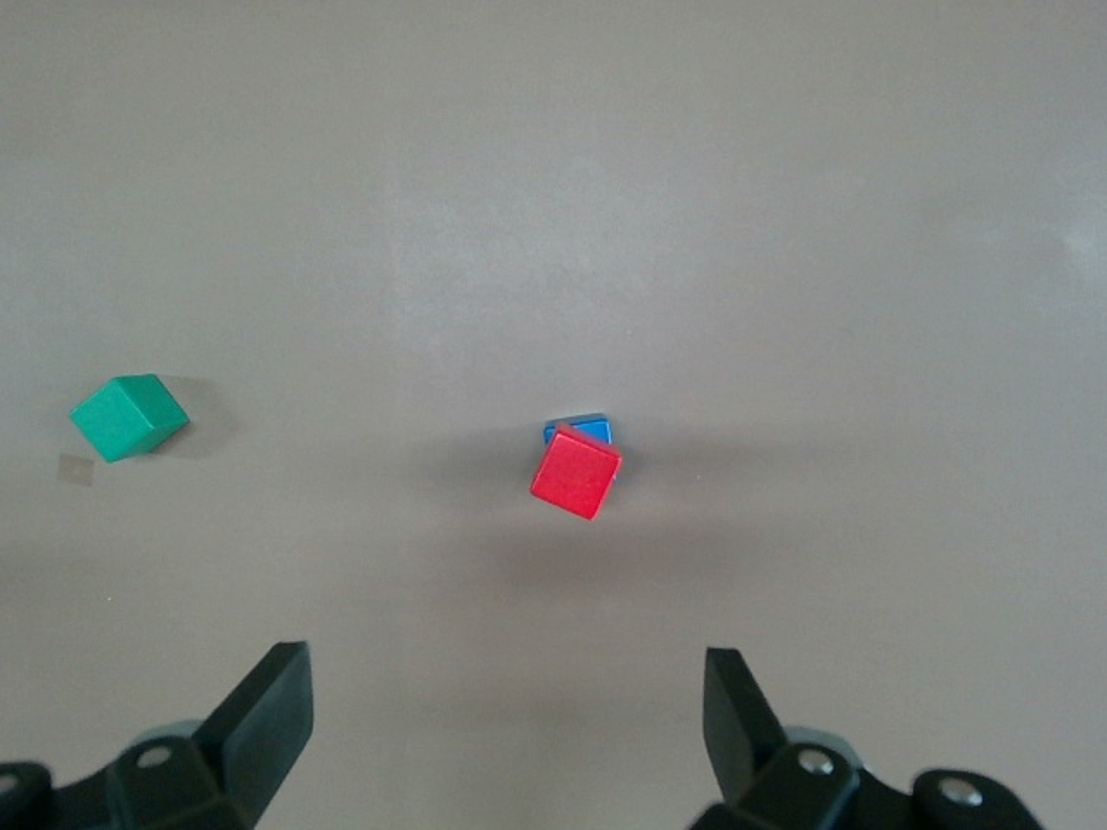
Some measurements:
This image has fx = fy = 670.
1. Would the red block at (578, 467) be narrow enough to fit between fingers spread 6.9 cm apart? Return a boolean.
True
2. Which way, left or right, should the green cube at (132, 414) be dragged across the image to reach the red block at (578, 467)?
Right.
